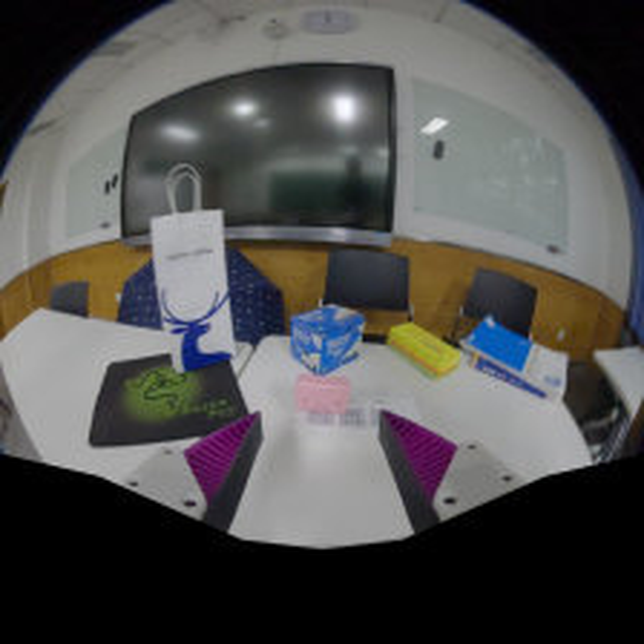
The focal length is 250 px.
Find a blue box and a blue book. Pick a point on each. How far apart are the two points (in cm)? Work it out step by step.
Blue box: pixel (326, 337), depth ≈ 42.2 cm
Blue book: pixel (487, 337), depth ≈ 54.3 cm
Difference across the image ≈ 41.6 cm
Depth difference = 54.3 - 42.2 = 12.1 cm
Distance = √(difference across the image² + depth difference²) = √(41.6² + 12.1²) = 43.3 cm
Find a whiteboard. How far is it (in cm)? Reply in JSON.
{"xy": [493, 171], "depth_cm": 109.2}
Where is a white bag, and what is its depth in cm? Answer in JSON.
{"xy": [188, 251], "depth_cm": 35.7}
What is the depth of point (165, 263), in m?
0.335
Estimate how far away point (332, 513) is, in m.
0.215
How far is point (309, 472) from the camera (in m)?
0.268
